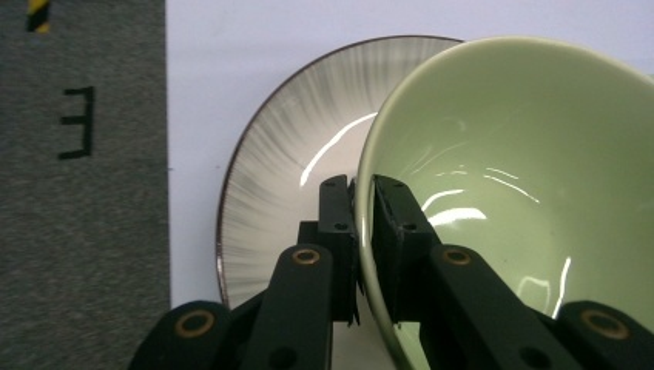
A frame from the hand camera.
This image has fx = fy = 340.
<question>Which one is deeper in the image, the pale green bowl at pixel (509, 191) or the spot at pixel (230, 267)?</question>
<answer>The pale green bowl at pixel (509, 191)</answer>
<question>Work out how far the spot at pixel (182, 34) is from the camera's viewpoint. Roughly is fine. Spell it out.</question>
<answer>Eighteen centimetres</answer>
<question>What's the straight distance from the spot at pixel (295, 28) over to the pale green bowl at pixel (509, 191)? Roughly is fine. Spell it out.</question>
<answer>Fourteen centimetres</answer>
